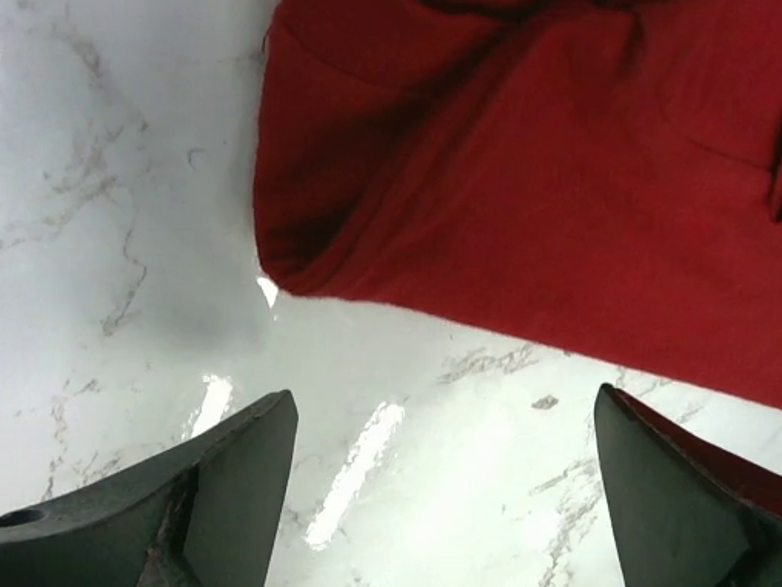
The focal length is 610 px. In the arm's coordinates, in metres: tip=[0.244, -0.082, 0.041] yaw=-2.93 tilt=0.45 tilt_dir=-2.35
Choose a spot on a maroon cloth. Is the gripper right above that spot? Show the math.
Maroon cloth: at (661, 168)
Going straight down, the gripper lands at: (397, 326)
Gap right in the image ≈ 0.078 m
Gap up in the image ≈ 0.039 m
Image right, in the arm's axes = (cos(yaw), sin(yaw)) = (cos(-2.93), sin(-2.93)) = (-0.978, -0.210)
Image up, in the arm's axes = (-sin(yaw), cos(yaw)) = (0.210, -0.978)
Move = gap right × image right + gap up × image up = 0.078 × (-0.978, -0.210) + 0.039 × (0.210, -0.978) = (-0.068, -0.055) m
Goal = tip + move = (0.244, -0.082) + (-0.068, -0.055) = (0.176, -0.137) m
Distance to move = √((-0.068)² + (-0.055)²) = 0.087 m
Lined up (within 0.02 m)? 0.087 ≥ 0.02, so no
